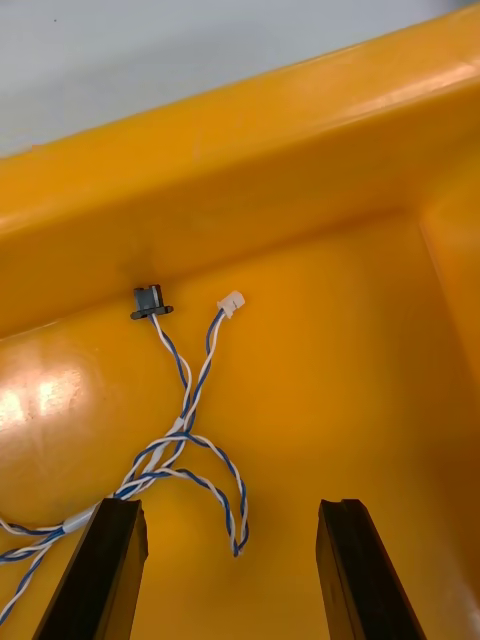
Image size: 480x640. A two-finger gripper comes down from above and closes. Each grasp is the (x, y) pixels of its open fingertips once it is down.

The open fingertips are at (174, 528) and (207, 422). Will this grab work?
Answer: Yes

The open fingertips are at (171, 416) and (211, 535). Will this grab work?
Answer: No

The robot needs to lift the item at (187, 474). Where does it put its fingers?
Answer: [[173, 520], [208, 431]]

